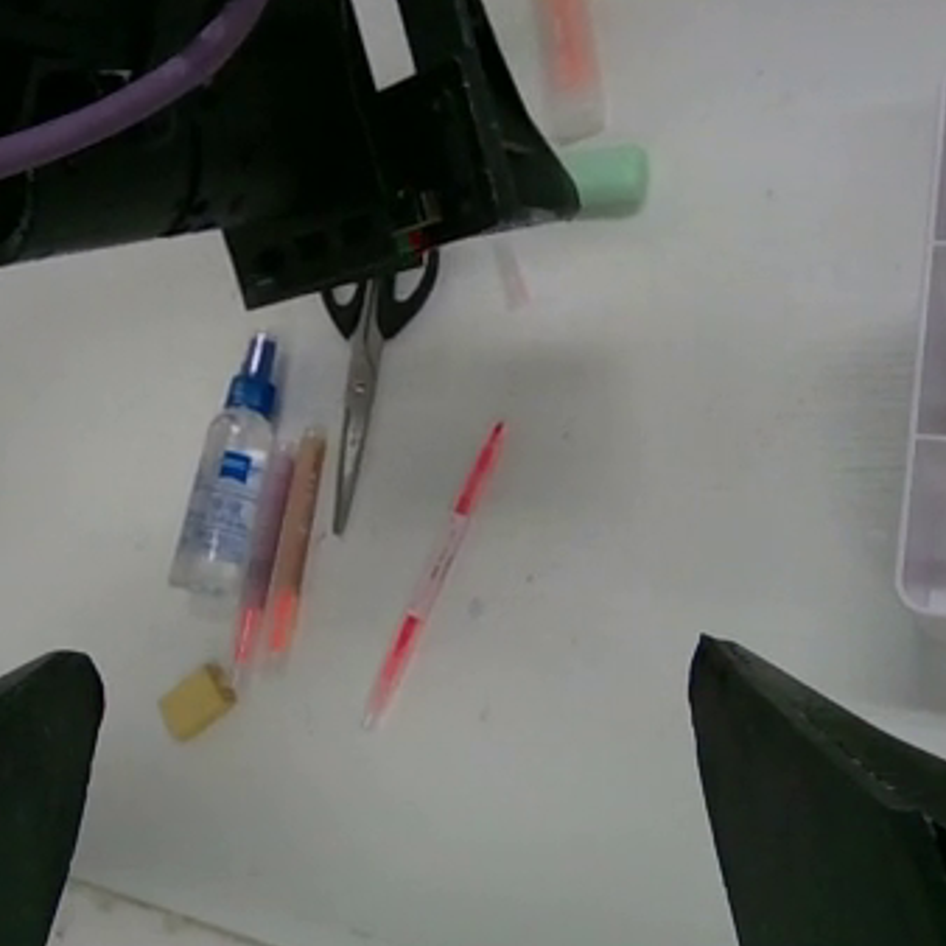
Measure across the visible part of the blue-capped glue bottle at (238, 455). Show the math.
Real size ≈ 13.0 cm
Edge pixels: (202, 597), (269, 337)
Size in pixels = √((269 − 202)² + (597 − 337)²) = 268 px
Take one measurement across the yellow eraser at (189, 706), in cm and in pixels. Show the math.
Real size ≈ 3.9 cm
Edge pixels: (165, 726), (229, 677)
Size in pixels = √((229 − 165)² + (726 − 677)²) = 81 px
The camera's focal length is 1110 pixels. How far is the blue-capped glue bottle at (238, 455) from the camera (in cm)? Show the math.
Depth = focal length × real size ÷ size in pixels = 1110 × 13.0 ÷ 268 = 53.8 cm
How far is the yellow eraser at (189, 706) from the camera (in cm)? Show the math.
Depth = focal length × real size ÷ size in pixels = 1110 × 3.9 ÷ 81 = 53.4 cm
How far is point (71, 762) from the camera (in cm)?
13.9
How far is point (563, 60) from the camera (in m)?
0.504
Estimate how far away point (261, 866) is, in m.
0.494
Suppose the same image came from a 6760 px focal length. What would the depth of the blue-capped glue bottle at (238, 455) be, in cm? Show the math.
Depth = focal length × real size ÷ size in pixels = 6760 × 13.0 ÷ 268 = 327.9 cm
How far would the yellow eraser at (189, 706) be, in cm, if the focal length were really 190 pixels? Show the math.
Depth = focal length × real size ÷ size in pixels = 190 × 3.9 ÷ 81 = 9.1 cm
